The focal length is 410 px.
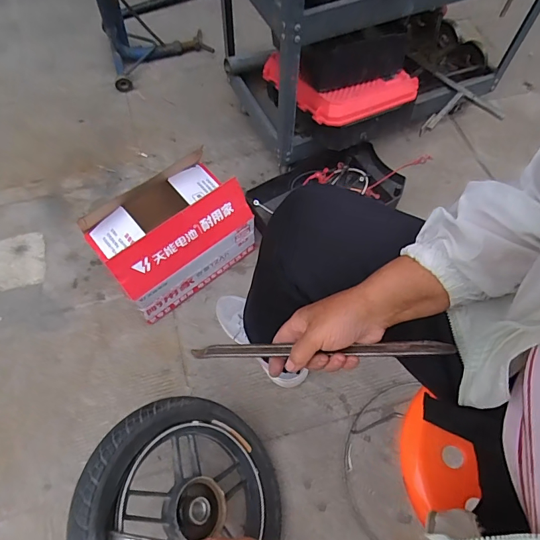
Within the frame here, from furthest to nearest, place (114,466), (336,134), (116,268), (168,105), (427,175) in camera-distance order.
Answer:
1. (168,105)
2. (427,175)
3. (336,134)
4. (116,268)
5. (114,466)

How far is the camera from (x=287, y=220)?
0.49 meters

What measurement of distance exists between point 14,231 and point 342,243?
926 mm

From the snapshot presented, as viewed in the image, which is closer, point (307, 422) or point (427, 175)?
point (307, 422)

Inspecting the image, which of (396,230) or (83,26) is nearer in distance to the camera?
(396,230)

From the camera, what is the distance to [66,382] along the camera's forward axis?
0.85 metres

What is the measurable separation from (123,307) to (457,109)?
110.5 centimetres

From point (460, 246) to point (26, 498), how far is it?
34.06 inches

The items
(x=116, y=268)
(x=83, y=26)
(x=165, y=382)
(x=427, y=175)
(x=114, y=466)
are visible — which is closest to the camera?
(x=114, y=466)

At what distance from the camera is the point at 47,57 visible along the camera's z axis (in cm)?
140.0

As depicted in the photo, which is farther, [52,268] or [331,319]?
[52,268]

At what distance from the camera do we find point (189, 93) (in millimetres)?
1282

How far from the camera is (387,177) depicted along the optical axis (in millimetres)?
1038

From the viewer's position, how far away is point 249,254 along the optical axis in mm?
994

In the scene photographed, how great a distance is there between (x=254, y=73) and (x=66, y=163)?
57.4cm

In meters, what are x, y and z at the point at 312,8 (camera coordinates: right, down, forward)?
(0.074, -0.456, 0.739)

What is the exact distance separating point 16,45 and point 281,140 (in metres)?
1.07

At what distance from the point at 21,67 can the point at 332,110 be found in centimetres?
111.5

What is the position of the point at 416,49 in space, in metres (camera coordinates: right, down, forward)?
(0.443, -0.664, 1.273)

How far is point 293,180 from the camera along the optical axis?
108.4cm

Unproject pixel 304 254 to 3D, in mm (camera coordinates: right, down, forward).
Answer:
(43, -18, 507)

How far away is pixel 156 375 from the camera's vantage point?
85.1 cm

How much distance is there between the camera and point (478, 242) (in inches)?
14.06
